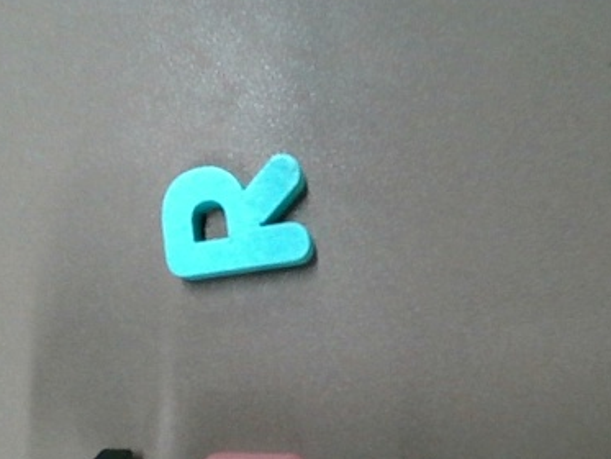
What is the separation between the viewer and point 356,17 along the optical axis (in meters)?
0.159

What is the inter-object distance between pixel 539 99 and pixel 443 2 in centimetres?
3.4

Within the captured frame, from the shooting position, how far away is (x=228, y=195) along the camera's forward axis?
0.148 meters

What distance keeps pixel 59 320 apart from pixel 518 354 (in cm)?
11.1

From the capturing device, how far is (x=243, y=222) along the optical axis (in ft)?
0.483

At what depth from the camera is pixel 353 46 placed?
0.158 m

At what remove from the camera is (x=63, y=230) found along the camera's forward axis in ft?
0.522

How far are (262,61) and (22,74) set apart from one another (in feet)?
0.207

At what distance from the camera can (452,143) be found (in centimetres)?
15.3

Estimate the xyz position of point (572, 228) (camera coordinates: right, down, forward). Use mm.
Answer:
(62, 0, 147)

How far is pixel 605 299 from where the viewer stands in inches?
5.70

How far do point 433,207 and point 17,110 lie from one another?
10.8 cm

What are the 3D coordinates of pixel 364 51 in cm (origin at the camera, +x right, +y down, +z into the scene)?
(1.4, -4.4, 15.8)

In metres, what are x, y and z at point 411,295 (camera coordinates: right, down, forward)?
(0.025, 0.016, 0.149)

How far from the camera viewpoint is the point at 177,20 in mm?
163

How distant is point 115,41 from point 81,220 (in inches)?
1.84

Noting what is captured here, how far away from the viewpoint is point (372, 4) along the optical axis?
0.522ft

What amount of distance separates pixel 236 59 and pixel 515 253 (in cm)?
8.3
